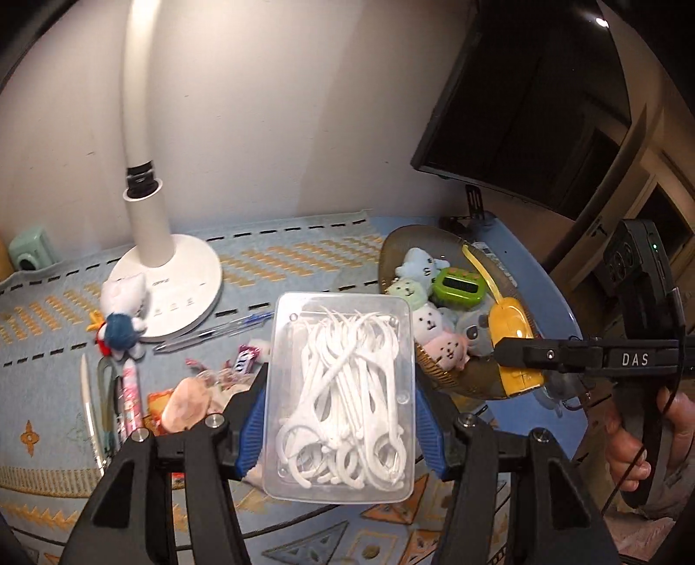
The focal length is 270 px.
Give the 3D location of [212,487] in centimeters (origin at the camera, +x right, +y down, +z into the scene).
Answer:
(-3.2, 4.6, 4.8)

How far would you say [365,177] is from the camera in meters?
0.404

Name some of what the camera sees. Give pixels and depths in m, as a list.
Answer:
- small doll (119,321): 0.189 m
- tape measure (514,330): 0.153 m
- white desk lamp (165,283): 0.264 m
- candy (243,358): 0.243 m
- dish (393,247): 0.335 m
- blue patterned mat (282,252): 0.364 m

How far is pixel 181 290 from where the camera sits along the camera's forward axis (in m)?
0.265

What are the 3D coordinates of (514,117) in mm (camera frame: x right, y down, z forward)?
(245, -257, 252)

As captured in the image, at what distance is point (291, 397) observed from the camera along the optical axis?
0.094 m

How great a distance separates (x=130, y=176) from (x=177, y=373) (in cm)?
20.6

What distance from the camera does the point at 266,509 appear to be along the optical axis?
0.176 meters

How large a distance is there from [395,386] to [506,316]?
113 mm

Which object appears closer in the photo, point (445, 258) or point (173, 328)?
point (173, 328)

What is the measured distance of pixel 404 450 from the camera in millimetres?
89

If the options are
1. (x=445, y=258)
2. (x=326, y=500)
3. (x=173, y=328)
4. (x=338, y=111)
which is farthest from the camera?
(x=445, y=258)

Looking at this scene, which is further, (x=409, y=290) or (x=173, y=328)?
(x=409, y=290)

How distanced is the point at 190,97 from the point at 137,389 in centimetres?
31.2

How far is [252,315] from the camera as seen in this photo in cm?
28.8

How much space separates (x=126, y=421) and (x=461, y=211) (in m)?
0.721

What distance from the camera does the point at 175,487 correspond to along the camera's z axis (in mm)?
160

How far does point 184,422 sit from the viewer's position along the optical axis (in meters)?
0.178
